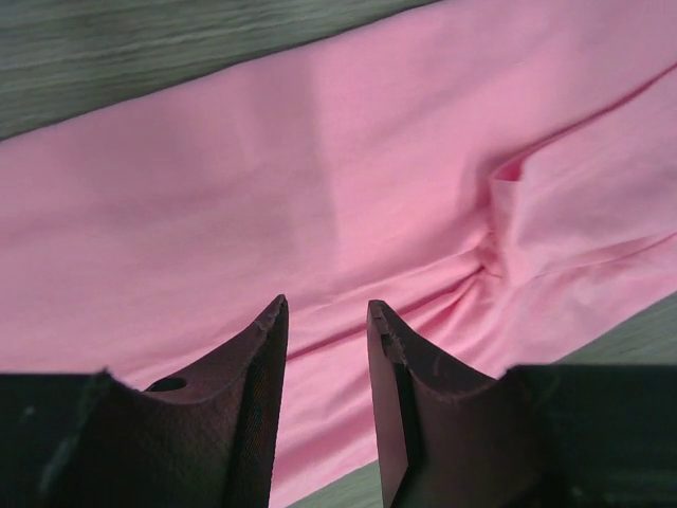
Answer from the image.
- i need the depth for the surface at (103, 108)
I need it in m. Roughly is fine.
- Close to 0.15 m.
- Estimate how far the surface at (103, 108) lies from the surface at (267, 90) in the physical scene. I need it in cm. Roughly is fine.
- I'd say 6 cm.
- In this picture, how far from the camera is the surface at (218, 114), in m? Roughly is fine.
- I'd say 0.16 m.
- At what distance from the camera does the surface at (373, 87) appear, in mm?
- Roughly 172 mm.
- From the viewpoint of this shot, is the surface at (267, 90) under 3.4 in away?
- no
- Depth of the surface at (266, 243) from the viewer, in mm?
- About 187 mm from the camera.
